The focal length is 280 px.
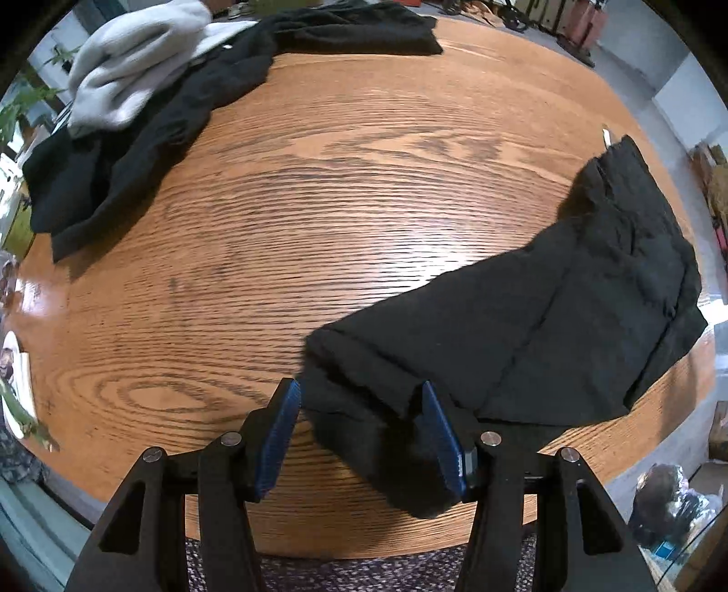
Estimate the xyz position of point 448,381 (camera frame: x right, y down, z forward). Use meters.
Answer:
(0.049, 0.040, 0.149)

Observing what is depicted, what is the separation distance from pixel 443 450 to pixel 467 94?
0.333 metres

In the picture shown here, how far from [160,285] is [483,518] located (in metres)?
0.249

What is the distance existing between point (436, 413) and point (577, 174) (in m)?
0.303

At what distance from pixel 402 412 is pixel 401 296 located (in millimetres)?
70

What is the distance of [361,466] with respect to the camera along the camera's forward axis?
14.9 centimetres

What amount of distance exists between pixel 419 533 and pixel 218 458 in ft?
0.504

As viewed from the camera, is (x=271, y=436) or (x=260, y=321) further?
(x=260, y=321)

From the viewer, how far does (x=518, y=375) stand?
150 mm

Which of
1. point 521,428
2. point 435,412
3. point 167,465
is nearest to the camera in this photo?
point 167,465

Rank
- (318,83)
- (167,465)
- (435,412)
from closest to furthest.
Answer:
(167,465), (435,412), (318,83)

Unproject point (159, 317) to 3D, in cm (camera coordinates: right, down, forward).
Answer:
(-16.3, 0.7, 18.1)

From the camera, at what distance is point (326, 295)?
18.4cm

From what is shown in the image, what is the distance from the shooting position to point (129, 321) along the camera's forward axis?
0.182 meters

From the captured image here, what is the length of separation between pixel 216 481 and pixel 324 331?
4.50 inches

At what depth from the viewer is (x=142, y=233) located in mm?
196

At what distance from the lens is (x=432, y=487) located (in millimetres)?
138

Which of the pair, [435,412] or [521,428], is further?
[521,428]

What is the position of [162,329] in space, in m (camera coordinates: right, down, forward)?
(-0.158, 0.015, 0.180)

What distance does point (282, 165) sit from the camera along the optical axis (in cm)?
20.5

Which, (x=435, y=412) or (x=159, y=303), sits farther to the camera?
(x=159, y=303)

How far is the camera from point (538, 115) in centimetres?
23.0

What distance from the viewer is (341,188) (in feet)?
0.657
